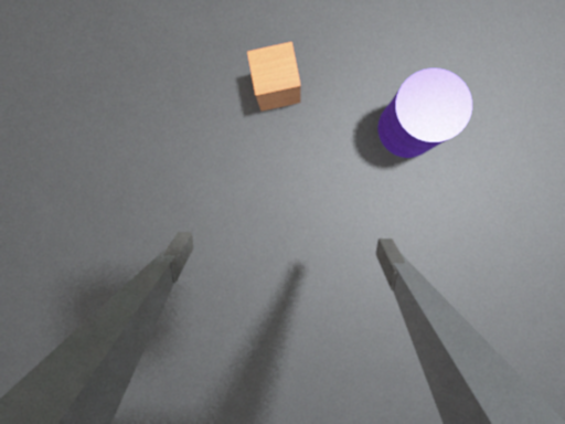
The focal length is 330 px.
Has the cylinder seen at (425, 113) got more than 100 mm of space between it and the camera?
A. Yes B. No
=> A
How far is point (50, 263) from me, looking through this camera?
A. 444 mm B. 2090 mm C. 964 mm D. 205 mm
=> D
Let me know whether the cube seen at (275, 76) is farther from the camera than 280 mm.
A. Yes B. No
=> B
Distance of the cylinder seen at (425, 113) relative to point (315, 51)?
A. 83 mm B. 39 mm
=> A
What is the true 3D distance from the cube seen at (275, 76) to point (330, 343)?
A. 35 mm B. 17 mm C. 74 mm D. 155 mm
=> D
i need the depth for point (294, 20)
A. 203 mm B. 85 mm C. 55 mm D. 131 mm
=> A
